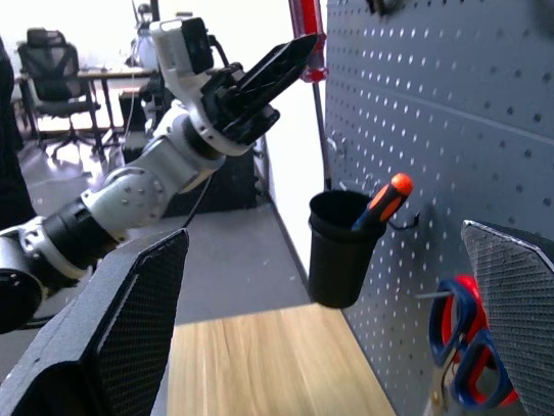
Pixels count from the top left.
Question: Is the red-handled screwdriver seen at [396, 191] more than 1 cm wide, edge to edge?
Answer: yes

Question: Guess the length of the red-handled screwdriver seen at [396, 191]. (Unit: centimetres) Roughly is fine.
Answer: Approximately 7 cm.

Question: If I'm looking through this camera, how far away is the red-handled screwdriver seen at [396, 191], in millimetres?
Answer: Roughly 370 mm.

